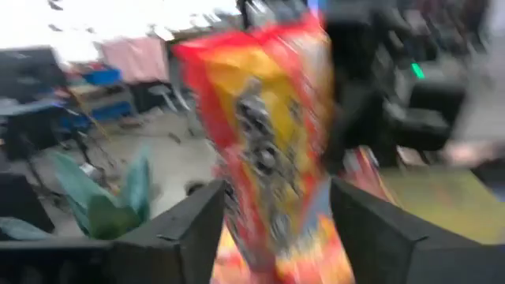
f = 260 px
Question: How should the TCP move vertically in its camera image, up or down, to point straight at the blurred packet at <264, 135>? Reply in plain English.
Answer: Move up in the image.

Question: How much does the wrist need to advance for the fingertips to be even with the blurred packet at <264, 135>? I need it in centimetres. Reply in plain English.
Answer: Approx. 2.1 centimetres.

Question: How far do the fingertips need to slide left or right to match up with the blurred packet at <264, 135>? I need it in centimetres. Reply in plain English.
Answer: For the blurred packet at <264, 135>: 0.5 centimetres to the left.

